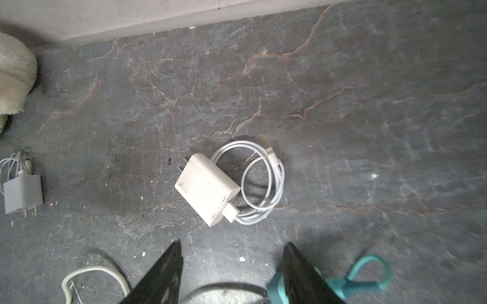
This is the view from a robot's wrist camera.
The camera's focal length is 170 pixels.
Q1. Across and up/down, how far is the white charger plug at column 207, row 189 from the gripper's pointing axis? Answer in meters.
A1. Go 0.025 m to the left and 0.022 m down.

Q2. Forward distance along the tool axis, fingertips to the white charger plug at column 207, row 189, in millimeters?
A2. Around 76 mm to go.

